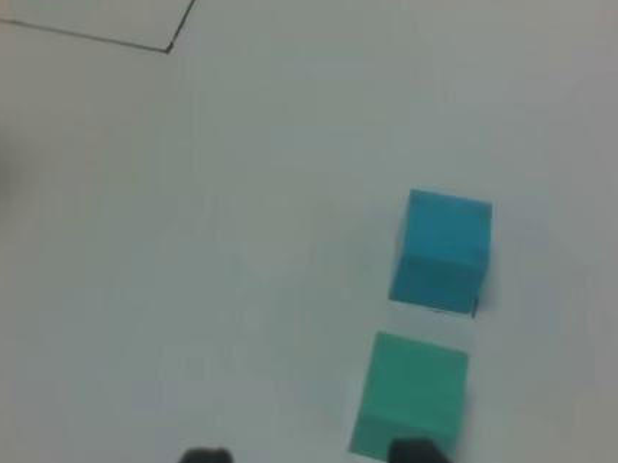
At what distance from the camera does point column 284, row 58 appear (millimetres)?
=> Close to 544 millimetres.
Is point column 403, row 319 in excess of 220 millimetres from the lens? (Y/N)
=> Y
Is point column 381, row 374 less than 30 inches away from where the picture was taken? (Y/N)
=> Y
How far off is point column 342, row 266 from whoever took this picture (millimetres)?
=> It's roughly 443 millimetres from the lens.
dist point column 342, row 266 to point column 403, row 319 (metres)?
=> About 0.041 metres.
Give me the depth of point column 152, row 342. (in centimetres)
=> Point column 152, row 342 sits about 40.2 centimetres away.
